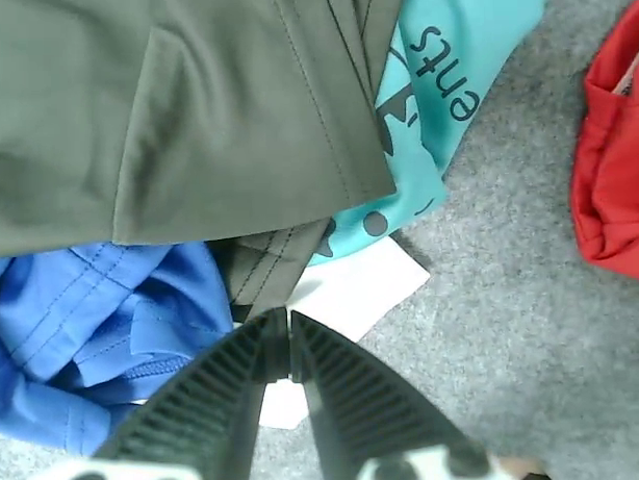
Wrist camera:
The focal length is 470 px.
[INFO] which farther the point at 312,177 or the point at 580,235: point at 580,235
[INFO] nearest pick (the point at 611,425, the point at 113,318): point at 113,318
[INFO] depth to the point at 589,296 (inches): 9.2
